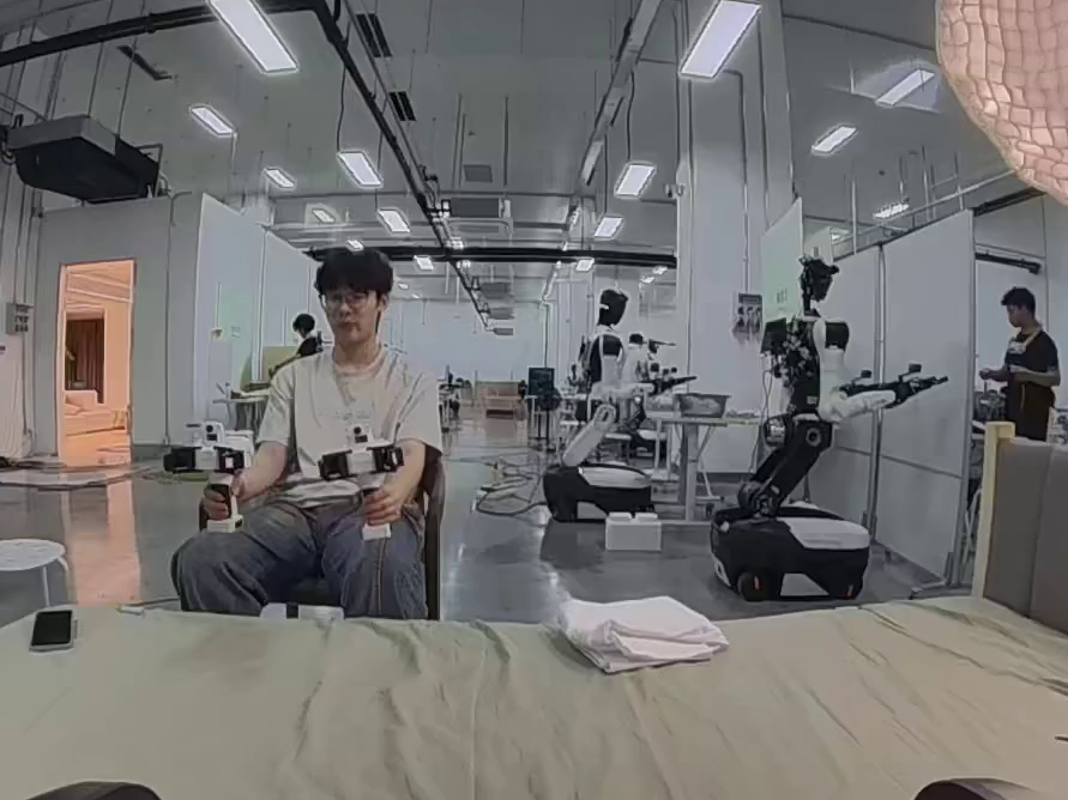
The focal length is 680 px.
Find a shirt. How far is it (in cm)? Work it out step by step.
Location: (317, 408)
Endpoints: (258, 436), (438, 413)
Size in pixels = sqrt((438 - 258)^2 + (436 - 413)^2) = 181 px
Actual size ≈ 43.8 cm
Depth = focal length * actual size / size in pixels = 680 * 43.8 / 181 = 164.6 cm
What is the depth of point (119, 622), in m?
1.090
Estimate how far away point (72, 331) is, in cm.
627.4
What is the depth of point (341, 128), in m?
7.197
